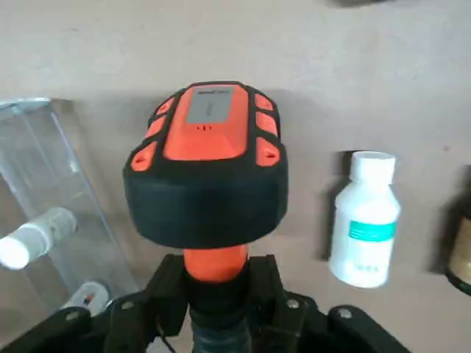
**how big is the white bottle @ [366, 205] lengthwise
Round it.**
Roughly 0.10 m at its longest.

